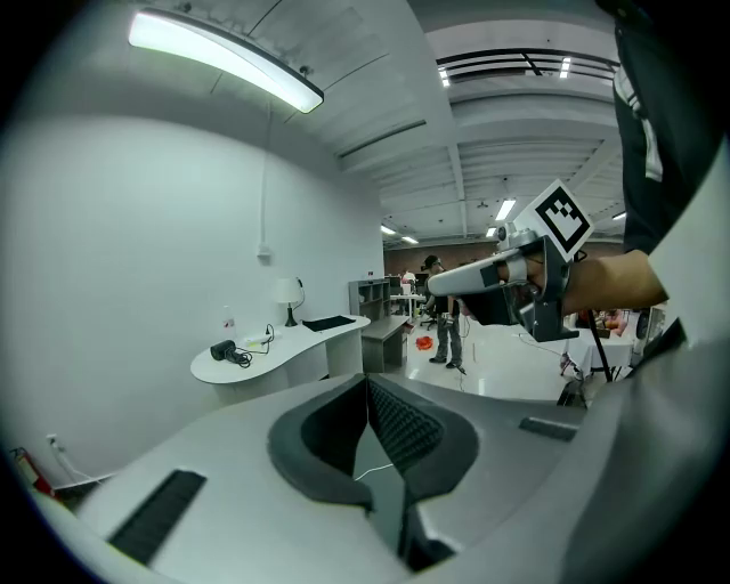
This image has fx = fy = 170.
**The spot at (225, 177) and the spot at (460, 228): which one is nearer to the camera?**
the spot at (225, 177)

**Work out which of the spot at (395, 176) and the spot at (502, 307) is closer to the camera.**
the spot at (502, 307)

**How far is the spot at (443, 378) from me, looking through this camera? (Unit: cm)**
211 cm

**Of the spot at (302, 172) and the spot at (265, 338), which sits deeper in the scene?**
the spot at (302, 172)

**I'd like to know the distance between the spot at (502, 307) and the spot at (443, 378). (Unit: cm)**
241 cm

